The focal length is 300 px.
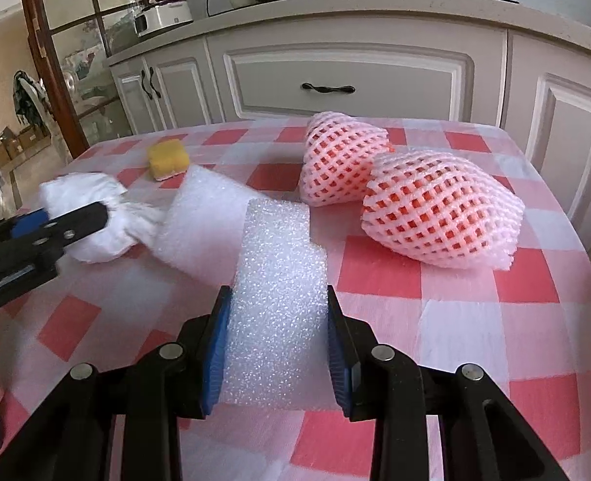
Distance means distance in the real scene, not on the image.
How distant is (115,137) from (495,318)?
1788 mm

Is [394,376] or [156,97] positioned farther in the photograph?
[156,97]

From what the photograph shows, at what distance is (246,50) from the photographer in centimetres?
64.2

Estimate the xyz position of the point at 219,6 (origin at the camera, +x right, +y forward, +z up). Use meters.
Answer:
(-0.362, 1.135, 1.163)

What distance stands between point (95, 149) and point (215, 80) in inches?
16.43

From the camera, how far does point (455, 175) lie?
15.9cm

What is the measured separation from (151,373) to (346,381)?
0.052m

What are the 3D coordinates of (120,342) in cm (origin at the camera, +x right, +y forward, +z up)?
(-12.2, 17.8, -7.5)

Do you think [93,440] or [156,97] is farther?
[156,97]

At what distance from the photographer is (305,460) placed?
120 mm

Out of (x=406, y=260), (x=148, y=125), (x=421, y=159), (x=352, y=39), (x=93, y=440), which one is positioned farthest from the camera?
(x=148, y=125)

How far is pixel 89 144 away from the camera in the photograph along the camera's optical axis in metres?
1.277

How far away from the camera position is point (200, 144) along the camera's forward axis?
42.0 centimetres

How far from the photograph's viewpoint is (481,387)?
0.062 meters

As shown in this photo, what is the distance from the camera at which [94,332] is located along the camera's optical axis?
0.186 metres

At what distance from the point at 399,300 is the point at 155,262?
0.638 ft

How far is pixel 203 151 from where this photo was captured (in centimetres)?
39.4

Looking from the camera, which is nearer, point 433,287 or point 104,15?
point 433,287

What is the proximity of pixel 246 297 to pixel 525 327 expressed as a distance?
0.178 metres

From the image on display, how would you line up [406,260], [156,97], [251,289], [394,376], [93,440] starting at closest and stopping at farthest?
[93,440]
[394,376]
[251,289]
[406,260]
[156,97]

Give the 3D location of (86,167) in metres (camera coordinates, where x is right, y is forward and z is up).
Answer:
(-0.390, 0.453, 0.132)

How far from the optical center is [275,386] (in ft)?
0.311

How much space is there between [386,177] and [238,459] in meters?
0.175
